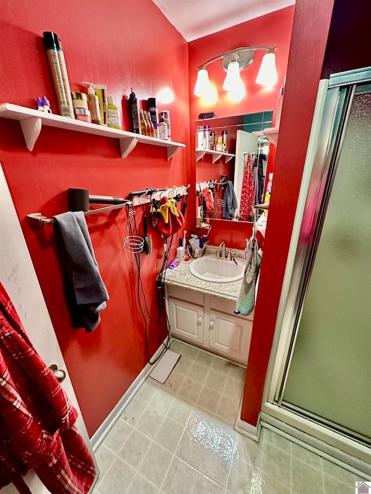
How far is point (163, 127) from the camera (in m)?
1.338
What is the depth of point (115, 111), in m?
0.970
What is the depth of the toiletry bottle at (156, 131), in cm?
132.0
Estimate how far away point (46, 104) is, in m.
0.732
